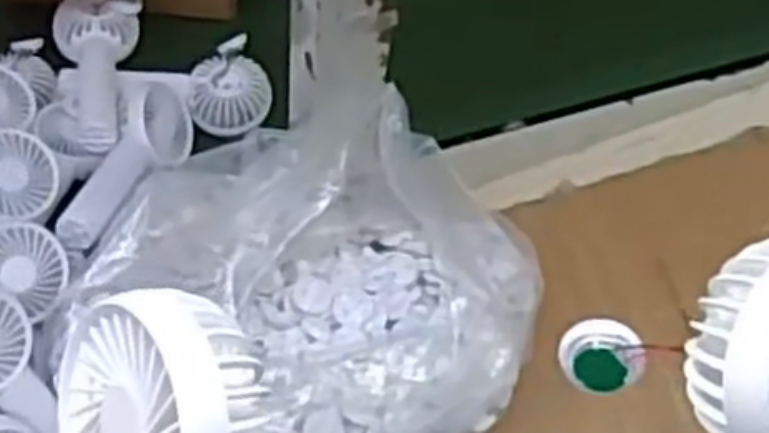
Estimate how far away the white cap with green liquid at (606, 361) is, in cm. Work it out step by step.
Edge pixels: (557, 355), (645, 355)
True size ≈ 2.4 cm
Apparent size = 645 − 557 = 88 px
Focal length ≈ 1130 px
Distance = focal length × true size ÷ apparent size = 1130 × 2.4 ÷ 88 = 30.8 cm
